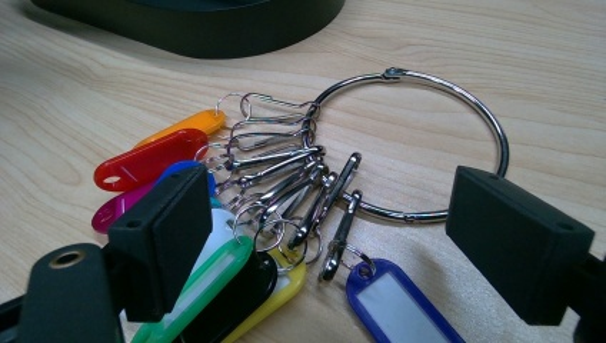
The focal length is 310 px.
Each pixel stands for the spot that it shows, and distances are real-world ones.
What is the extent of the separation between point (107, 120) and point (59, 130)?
0.084 feet

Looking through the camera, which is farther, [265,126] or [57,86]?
[57,86]

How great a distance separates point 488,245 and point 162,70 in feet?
0.618

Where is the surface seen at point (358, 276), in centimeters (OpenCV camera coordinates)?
(1.9, 3.6, 10.6)

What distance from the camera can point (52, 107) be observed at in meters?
0.175

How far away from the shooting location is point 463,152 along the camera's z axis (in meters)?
0.136

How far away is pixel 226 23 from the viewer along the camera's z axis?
169 millimetres

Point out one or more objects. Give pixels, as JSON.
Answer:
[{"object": "key ring", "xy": [429, 143]}]

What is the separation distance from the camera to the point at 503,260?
0.071m

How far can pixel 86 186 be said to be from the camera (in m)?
0.140

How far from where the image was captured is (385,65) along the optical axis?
0.174 m

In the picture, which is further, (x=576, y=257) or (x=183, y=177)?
(x=183, y=177)

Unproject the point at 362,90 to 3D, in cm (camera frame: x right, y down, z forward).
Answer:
(3.1, -4.2, 16.3)

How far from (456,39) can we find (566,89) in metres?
0.062

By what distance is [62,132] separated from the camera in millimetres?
163

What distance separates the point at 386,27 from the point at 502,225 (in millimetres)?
162

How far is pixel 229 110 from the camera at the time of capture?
0.162 metres

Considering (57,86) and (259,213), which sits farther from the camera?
(57,86)
